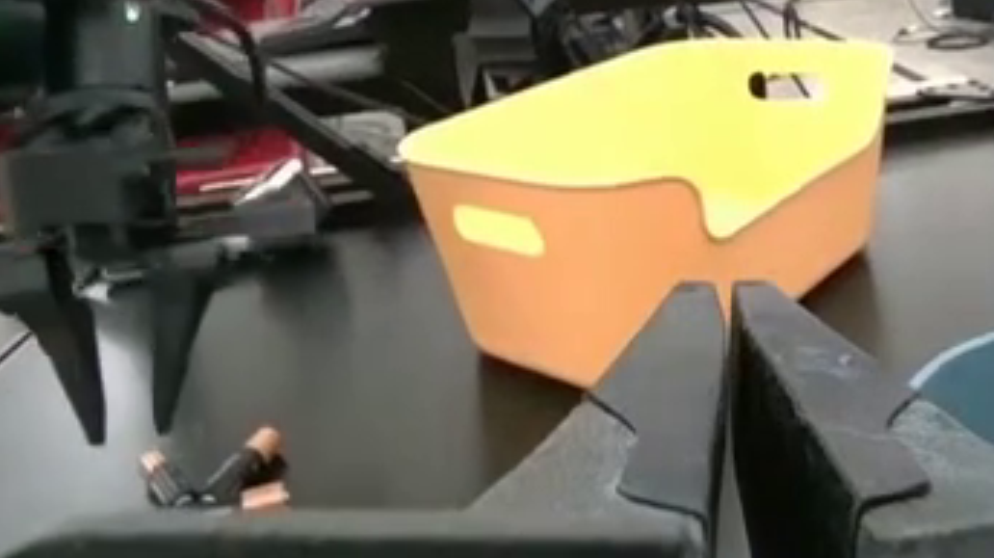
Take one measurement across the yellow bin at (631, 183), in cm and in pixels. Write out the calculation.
Physical size ≈ 26.4 cm
Edge pixels: (448, 277), (883, 120)
Apparent size = √((883 - 448)² + (277 - 120)²) = 462 px
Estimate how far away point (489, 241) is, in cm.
46.1
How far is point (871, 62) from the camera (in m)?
0.582
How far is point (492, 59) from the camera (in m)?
0.752
